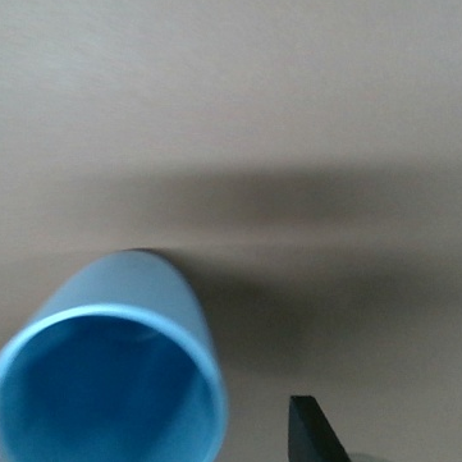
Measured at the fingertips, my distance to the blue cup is 65 mm.
